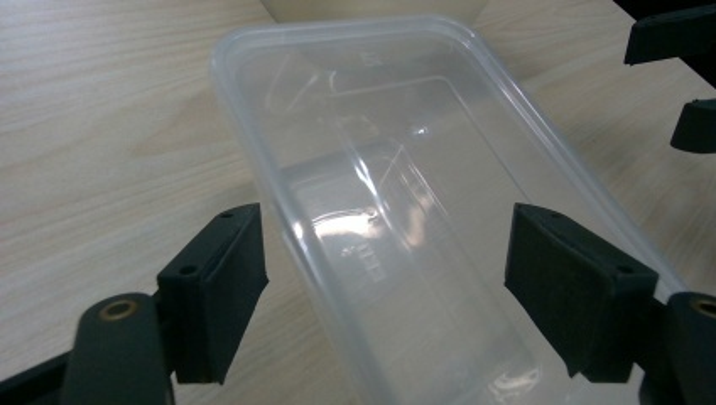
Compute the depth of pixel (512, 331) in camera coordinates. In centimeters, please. It's roughly 17.1 centimeters from the lens.
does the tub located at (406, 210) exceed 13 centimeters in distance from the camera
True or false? true
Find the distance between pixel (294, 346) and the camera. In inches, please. Its depth is about 5.5 inches.
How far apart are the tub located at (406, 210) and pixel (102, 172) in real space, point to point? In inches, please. Approximately 5.4 inches.
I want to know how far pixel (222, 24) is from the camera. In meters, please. 0.211 meters from the camera.
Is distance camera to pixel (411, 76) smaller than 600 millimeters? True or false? true
